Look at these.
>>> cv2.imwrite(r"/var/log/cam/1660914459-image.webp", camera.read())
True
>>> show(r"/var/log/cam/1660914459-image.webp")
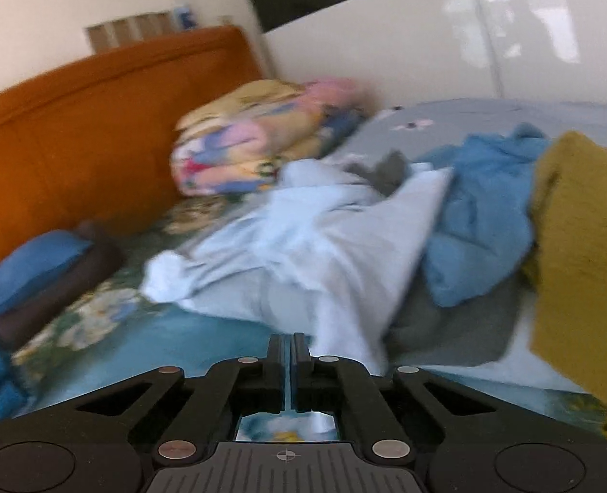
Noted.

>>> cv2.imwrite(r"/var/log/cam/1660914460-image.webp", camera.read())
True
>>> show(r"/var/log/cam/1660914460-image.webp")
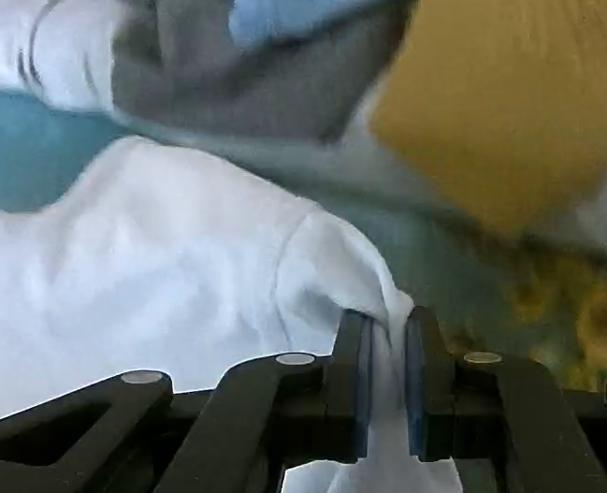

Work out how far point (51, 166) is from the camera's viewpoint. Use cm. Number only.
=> 44.0
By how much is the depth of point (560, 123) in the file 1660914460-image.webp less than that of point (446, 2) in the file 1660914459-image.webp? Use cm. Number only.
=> 87.0
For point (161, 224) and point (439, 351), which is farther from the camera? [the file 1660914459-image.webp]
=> point (161, 224)
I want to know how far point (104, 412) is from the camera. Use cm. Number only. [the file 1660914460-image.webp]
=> 8.7
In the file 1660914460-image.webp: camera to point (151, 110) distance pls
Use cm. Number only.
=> 35.7
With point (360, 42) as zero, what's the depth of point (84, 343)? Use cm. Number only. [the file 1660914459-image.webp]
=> -88.1
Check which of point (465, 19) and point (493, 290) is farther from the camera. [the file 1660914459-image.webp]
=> point (465, 19)
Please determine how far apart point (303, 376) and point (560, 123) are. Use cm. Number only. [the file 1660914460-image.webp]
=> 20.6
